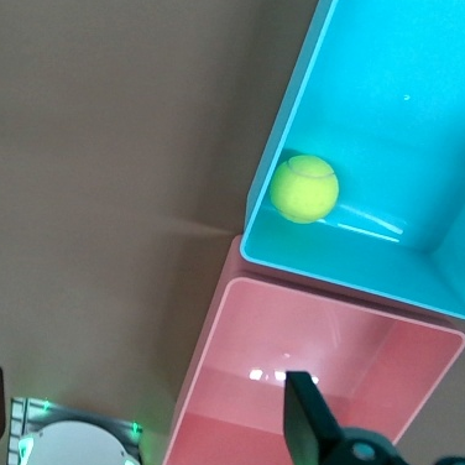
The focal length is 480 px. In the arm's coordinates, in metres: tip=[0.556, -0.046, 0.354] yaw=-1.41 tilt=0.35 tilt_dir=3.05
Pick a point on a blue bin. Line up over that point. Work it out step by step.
Blue bin: at (430, 87)
Going straight down, the gripper lands at: (196, 114)
Offset right in the image ≈ 0.221 m
Offset up in the image ≈ 0.029 m
Image right, in the arm's axes = (cos(yaw), sin(yaw)) = (cos(-1.41), sin(-1.41)) = (0.160, -0.987)
Image up, in the arm's axes = (-sin(yaw), cos(yaw)) = (0.987, 0.160)
Move = offset right × image right + offset up × image up = 0.221 × (0.160, -0.987) + 0.029 × (0.987, 0.160) = (0.064, -0.213) m
Goal = tip + move = (0.556, -0.046) + (0.064, -0.213) = (0.620, -0.259) m
Length of the move = √(0.064² + (-0.213)²) = 0.222 m
Already lined up (within 0.02 m)? 0.222 ≥ 0.02, so no
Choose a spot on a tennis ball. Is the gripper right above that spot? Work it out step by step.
Tennis ball: at (304, 186)
Going straight down, the gripper lands at: (196, 114)
Offset right in the image ≈ 0.105 m
Offset up in the image ≈ -0.054 m
Image right, in the arm's axes = (cos(yaw), sin(yaw)) = (cos(-1.41), sin(-1.41)) = (0.160, -0.987)
Image up, in the arm's axes = (-sin(yaw), cos(yaw)) = (0.987, 0.160)
Move = offset right × image right + offset up × image up = 0.105 × (0.160, -0.987) + (-0.054) × (0.987, 0.160) = (-0.036, -0.112) m
Goal = tip + move = (0.556, -0.046) + (-0.036, -0.112) = (0.520, -0.158) m
Length of the move = √((-0.036)² + (-0.112)²) = 0.118 m
Lined up (within 0.02 m)? 0.118 ≥ 0.02, so no
